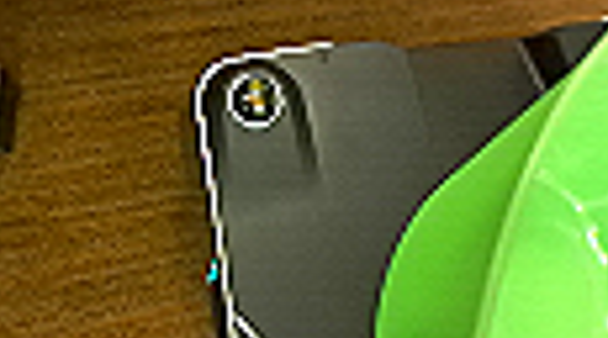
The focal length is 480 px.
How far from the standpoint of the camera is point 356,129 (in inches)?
19.77

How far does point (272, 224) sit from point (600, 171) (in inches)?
12.72

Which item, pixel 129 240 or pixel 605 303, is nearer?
pixel 605 303

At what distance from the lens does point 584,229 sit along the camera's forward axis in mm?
175

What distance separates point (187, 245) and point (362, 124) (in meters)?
0.282

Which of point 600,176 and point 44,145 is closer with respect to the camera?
point 600,176

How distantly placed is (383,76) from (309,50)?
86 millimetres

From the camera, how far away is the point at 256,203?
46.2 cm

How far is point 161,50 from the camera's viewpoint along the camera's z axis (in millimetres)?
752

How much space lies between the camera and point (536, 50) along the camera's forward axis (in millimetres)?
615

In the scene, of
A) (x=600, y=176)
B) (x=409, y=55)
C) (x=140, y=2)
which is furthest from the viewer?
(x=140, y=2)

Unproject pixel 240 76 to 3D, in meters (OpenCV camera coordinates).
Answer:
(-0.065, -0.095, 0.500)

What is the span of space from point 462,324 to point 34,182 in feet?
2.393

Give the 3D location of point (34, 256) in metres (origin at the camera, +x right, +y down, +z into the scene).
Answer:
(-0.367, 0.120, 0.660)

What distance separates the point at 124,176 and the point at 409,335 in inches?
24.20

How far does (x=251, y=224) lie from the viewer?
453mm

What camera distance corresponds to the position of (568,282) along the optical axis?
0.563ft

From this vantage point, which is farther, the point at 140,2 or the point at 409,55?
the point at 140,2

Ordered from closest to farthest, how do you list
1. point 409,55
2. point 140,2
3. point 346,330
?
1. point 346,330
2. point 409,55
3. point 140,2

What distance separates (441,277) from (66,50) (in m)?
0.789

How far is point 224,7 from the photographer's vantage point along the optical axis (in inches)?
30.93

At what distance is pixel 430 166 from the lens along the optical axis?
19.59 inches

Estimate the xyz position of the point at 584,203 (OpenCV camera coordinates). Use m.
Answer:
(0.103, 0.013, 0.174)
